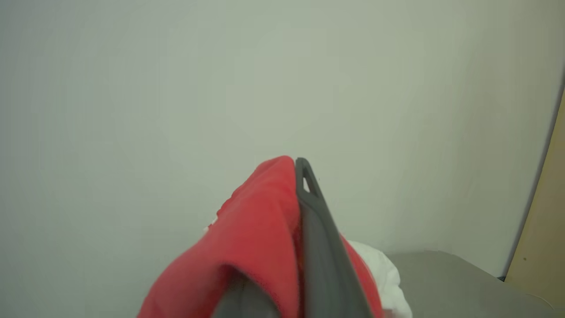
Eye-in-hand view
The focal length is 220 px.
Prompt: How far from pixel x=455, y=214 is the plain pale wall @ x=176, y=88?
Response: 37.1 inches

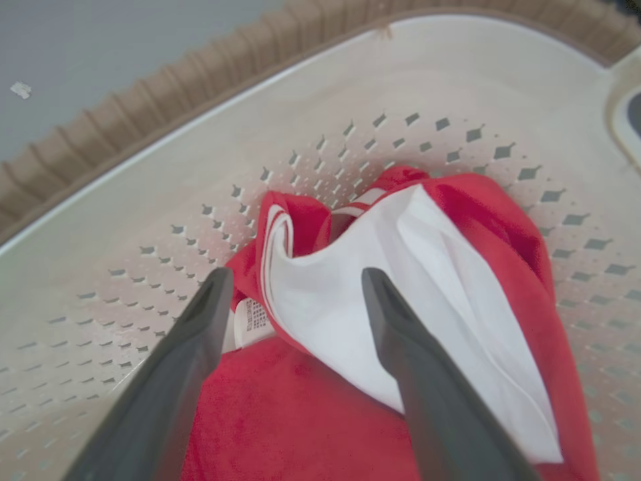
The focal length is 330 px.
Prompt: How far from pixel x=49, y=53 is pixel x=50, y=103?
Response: 1.8 inches

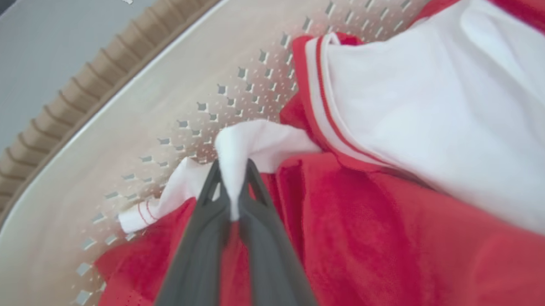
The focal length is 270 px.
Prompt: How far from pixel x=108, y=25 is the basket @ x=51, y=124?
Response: 8.9 inches

